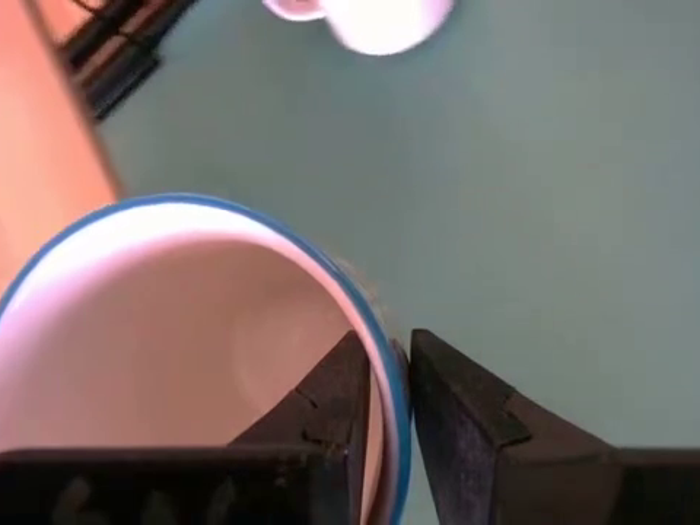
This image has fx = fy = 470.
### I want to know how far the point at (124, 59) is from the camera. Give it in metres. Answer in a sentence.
The picture puts the point at (124, 59) at a depth of 0.434 m.

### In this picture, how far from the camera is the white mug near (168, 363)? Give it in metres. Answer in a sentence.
In this image, the depth of the white mug near (168, 363) is roughly 0.147 m.

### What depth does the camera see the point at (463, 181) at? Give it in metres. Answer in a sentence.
Measured from the camera, the point at (463, 181) is 0.323 m away.

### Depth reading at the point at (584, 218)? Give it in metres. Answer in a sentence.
The distance from the camera to the point at (584, 218) is 0.294 m.

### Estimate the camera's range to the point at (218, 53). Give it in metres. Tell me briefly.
The camera depth at the point at (218, 53) is 0.410 m.

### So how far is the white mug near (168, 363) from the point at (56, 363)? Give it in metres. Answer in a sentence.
The actual distance between the white mug near (168, 363) and the point at (56, 363) is close to 0.031 m.

